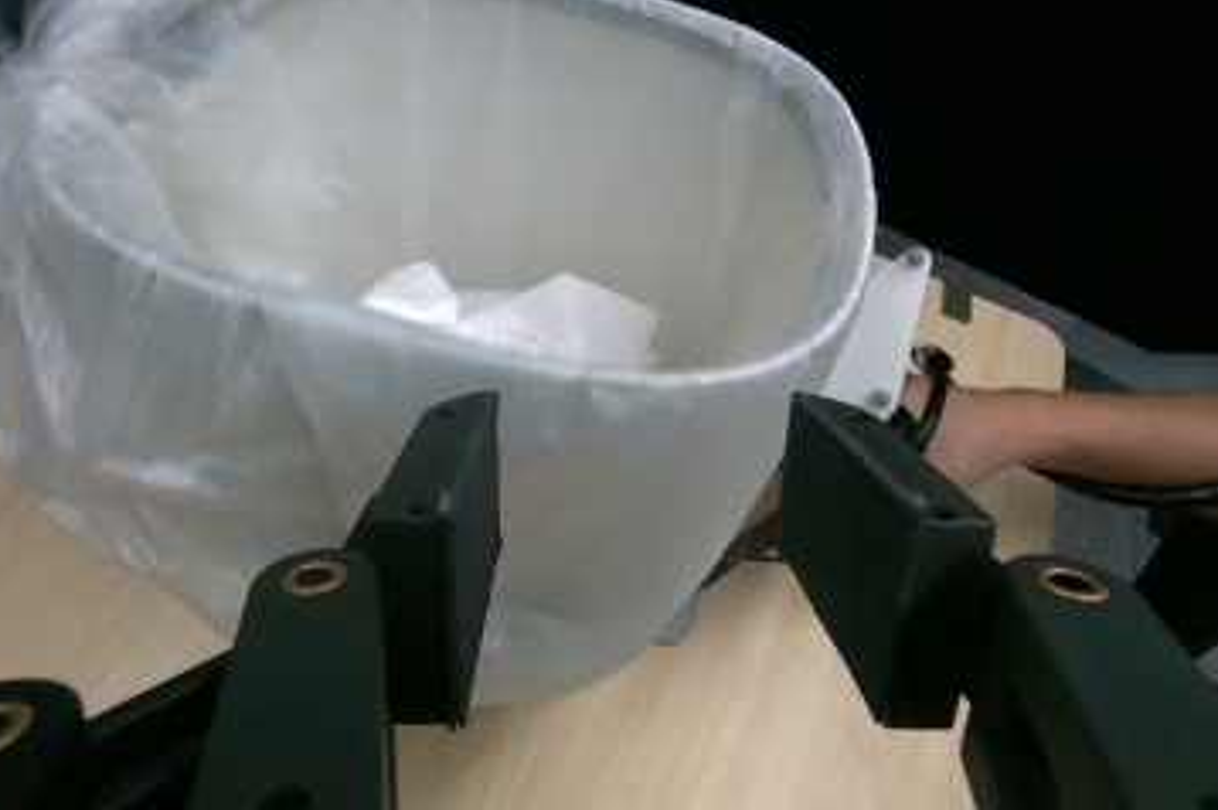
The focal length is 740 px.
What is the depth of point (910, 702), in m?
0.078
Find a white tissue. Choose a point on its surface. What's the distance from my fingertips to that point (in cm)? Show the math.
Where the fingertips would meet: at (641, 450), depth ≈ 11.4 cm
White tissue: at (566, 321), depth ≈ 28.8 cm
Ahead = object depth − fingertip depth = 28.8 − 11.4 = 17.4 cm
Right of the fingertips ≈ -1.4 cm
Down from the fingertips ≈ -3.9 cm
Distance = √(ahead² + right² + down²) = √(17.4² + (-1.4)² + (-3.9)²) = 17.9 cm
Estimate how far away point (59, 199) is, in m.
0.152
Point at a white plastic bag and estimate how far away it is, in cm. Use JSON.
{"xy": [226, 151], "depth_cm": 21.7}
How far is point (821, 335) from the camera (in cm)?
15.9
